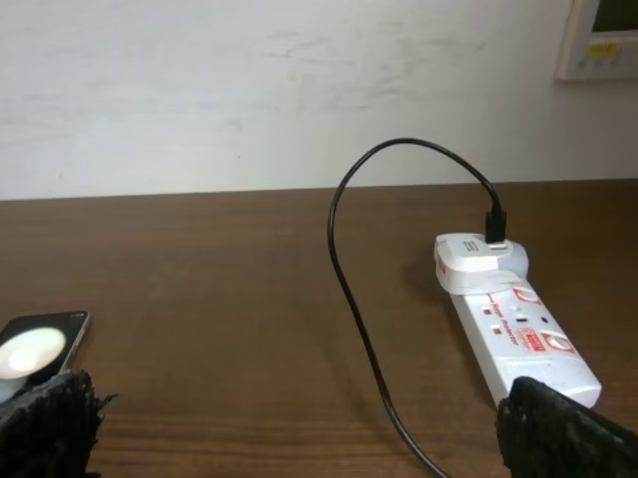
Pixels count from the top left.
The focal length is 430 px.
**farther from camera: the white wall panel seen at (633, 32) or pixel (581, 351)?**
Probably the white wall panel seen at (633, 32).

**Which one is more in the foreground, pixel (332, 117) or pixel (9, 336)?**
Pixel (9, 336), I think.

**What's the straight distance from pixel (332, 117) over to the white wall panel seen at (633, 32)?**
Best guess: 0.372m.

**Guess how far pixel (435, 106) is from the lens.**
The camera is 0.573m from pixel (435, 106).

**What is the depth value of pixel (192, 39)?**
0.524m or so.

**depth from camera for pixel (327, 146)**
I'd estimate 0.597m.

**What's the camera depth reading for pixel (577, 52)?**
I'd estimate 0.535m.

